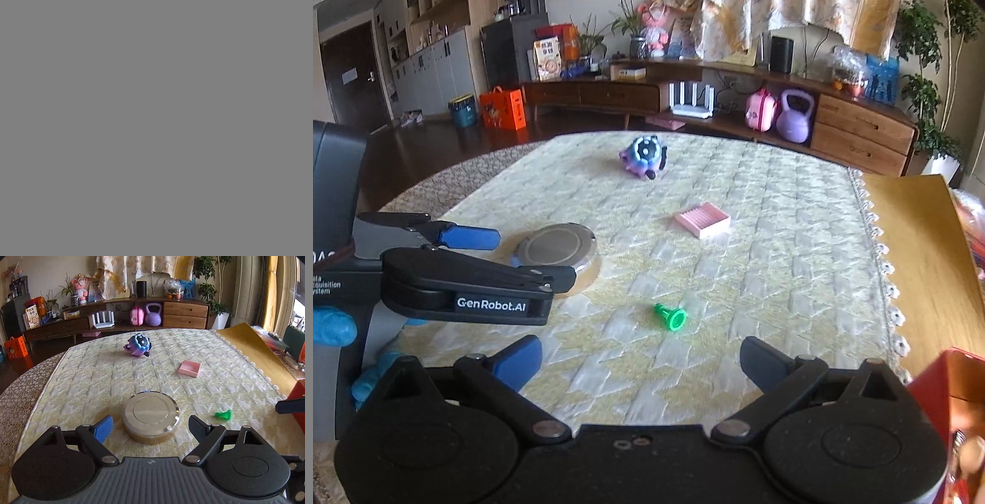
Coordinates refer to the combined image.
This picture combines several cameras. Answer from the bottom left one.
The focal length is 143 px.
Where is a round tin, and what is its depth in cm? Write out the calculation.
Pixel: (151, 416)
Opposite edges: (122, 418), (178, 414)
Apparent size = √((178 - 122)² + (418 - 414)²) = 56 px
True size ≈ 7.1 cm
Distance from the camera = focal length · true size / apparent size = 143 · 7.1 / 56 = 18.1 cm
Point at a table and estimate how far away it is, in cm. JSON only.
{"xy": [57, 374], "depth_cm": 27.9}
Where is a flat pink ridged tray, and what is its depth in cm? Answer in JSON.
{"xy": [189, 368], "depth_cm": 29.2}
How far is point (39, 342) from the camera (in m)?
1.645
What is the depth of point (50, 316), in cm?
146.2
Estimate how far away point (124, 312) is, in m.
1.638
